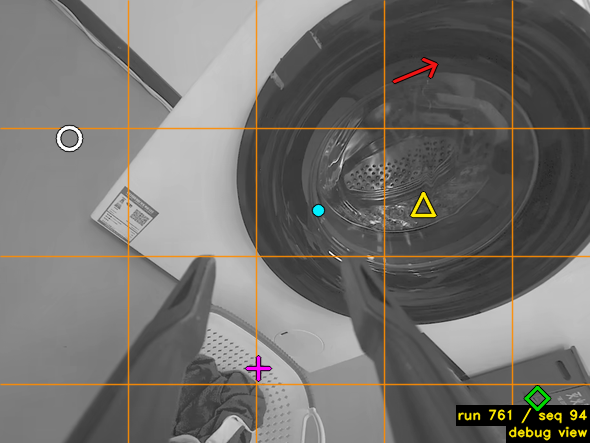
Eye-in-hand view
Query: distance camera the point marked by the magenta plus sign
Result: 567mm
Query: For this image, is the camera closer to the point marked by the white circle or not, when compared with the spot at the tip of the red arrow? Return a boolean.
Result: false
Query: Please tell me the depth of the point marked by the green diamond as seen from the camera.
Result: 1033mm
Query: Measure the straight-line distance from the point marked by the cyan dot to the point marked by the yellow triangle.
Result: 163mm
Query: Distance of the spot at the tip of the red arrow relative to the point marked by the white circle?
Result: 656mm
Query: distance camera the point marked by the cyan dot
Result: 480mm
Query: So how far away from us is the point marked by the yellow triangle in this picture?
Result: 495mm
